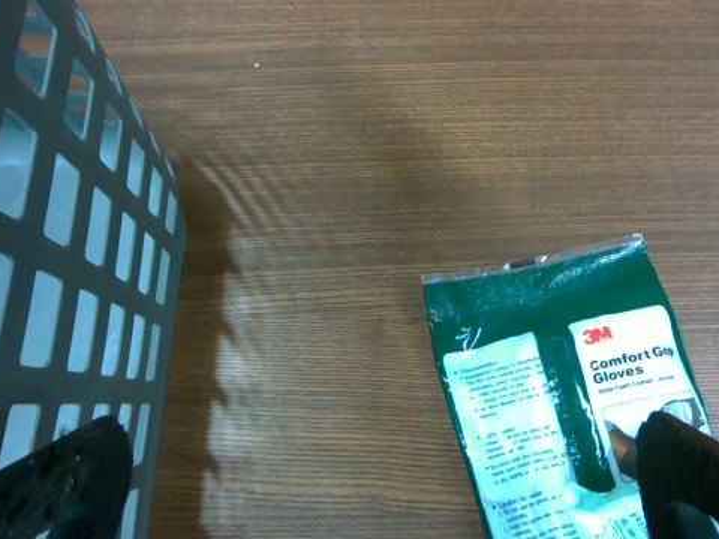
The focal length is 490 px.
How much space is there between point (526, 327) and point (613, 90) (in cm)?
17.7

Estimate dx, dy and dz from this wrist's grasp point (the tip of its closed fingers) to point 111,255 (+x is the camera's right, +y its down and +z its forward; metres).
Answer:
(-0.098, -0.039, 0.094)

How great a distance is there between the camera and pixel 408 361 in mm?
273

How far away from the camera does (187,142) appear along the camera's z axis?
1.049 ft

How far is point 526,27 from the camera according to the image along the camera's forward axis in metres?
0.330

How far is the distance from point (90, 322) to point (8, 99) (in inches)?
3.09

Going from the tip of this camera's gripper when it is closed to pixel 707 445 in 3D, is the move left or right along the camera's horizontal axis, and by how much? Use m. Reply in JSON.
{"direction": "right", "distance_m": 0.050}

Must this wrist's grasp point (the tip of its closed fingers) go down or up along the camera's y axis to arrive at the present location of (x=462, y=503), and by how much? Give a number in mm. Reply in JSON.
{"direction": "down", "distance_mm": 89}

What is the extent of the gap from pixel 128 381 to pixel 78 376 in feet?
0.150

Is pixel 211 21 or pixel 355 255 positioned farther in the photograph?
pixel 211 21

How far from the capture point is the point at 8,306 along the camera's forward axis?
13.4 cm

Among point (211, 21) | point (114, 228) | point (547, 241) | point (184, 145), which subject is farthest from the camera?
point (211, 21)

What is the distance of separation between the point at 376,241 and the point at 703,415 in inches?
7.86

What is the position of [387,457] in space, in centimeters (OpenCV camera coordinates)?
(1.5, 10.1, 26.0)

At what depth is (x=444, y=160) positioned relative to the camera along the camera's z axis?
1.003 ft

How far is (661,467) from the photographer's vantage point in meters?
0.078

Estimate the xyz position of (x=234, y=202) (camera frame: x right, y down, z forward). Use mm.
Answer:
(-77, -41, 306)

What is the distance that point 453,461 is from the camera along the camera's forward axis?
0.843 feet

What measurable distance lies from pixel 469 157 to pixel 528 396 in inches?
5.87

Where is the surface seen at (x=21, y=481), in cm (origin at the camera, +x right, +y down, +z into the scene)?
(-4.7, 3.0, 7.0)

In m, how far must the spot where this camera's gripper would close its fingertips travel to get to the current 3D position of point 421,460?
0.179

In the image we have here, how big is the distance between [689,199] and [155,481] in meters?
0.352

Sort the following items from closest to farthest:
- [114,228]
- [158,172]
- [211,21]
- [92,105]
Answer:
1. [92,105]
2. [114,228]
3. [158,172]
4. [211,21]

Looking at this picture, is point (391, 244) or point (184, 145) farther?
point (184, 145)

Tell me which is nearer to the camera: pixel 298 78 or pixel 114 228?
pixel 114 228

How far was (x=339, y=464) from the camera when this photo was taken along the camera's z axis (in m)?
0.260

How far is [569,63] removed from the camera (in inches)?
12.62
